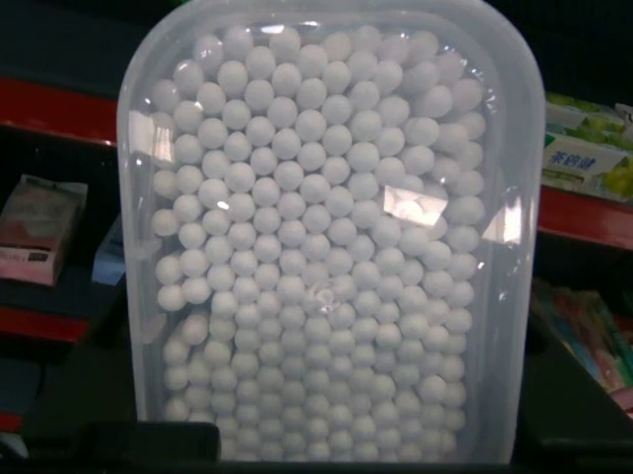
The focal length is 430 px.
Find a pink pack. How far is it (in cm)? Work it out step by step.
Location: (21, 254)
Edge pixels: (0, 216), (68, 242)
Size in the image = √((68 − 0)² + (242 − 216)²) = 73 px
Actual size ≈ 12.5 cm
Distance from the camera = focal length × actual size ÷ size in the image = 430 × 12.5 ÷ 73 = 73.6 cm
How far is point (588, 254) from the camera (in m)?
0.87
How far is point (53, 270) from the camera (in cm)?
67.5
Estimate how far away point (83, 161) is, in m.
0.81
